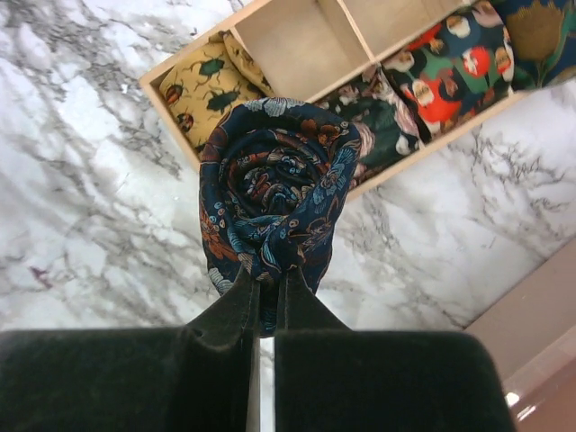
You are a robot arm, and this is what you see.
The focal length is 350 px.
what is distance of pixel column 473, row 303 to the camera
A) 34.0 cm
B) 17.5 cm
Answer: A
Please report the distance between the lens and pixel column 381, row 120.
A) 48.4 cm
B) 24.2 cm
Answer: B
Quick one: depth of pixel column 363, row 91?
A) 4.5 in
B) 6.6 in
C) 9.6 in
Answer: C
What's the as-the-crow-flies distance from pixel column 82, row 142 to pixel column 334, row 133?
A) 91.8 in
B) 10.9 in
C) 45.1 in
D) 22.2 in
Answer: B
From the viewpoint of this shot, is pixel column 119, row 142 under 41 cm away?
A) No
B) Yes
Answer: B
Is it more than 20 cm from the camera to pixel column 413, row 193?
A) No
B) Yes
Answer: B
